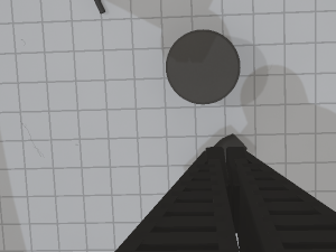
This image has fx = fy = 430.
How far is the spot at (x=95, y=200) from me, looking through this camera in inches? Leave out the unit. 9.3
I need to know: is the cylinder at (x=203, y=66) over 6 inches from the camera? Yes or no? Yes.
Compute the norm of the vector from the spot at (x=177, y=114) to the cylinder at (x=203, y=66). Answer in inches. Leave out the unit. 1.4
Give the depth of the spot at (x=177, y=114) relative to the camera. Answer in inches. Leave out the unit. 8.8
